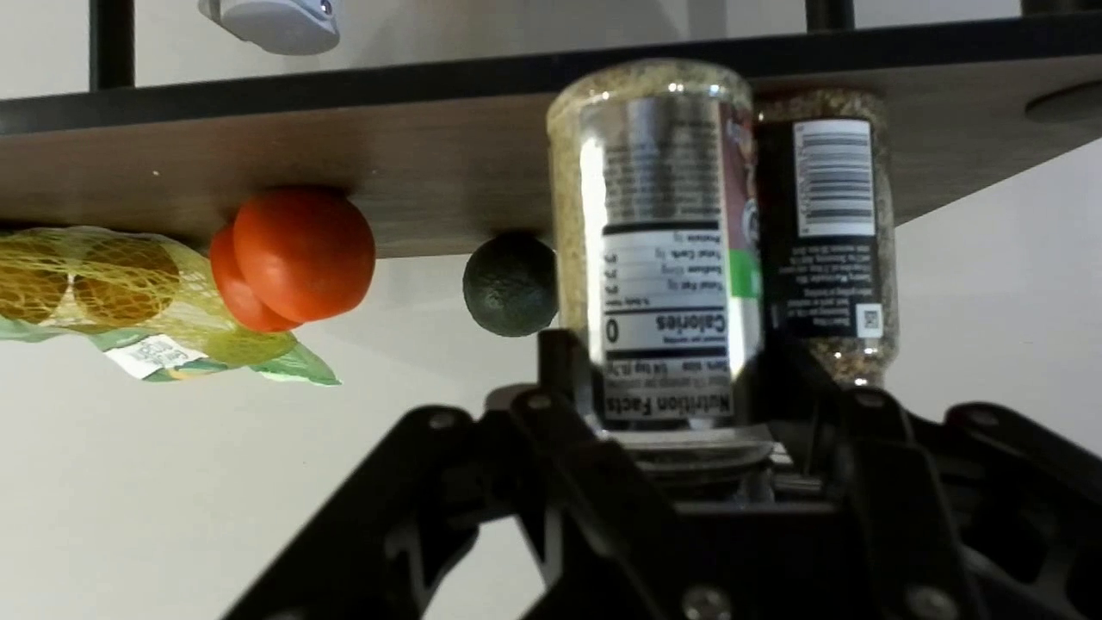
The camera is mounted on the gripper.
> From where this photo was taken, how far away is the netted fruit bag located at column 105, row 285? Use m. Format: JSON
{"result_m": 0.342}
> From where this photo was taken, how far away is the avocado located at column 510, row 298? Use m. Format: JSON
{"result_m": 0.383}
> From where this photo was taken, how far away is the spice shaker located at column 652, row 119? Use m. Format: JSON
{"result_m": 0.146}
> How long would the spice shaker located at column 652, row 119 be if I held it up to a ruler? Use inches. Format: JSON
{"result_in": 3.8}
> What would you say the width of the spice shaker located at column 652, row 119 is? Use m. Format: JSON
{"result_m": 0.048}
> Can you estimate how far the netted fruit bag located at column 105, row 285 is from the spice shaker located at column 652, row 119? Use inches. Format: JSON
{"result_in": 13.1}
